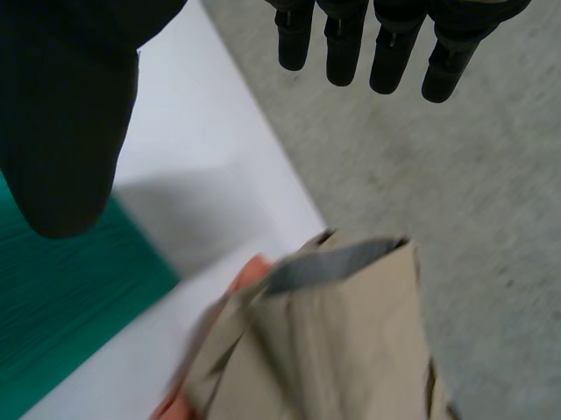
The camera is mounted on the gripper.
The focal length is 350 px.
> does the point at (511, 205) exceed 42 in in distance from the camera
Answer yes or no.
no
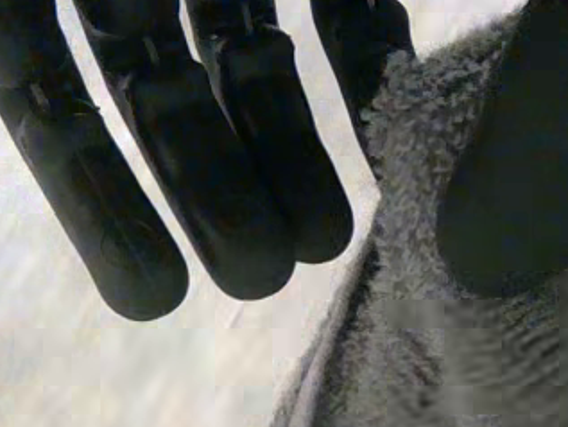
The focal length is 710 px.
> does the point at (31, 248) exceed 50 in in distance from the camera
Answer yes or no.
no
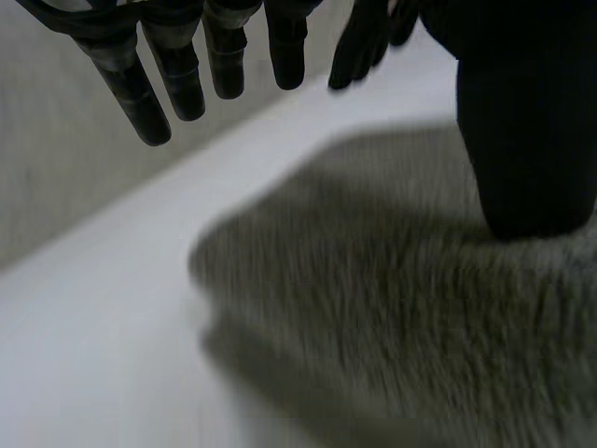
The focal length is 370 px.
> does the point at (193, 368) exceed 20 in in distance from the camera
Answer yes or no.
no
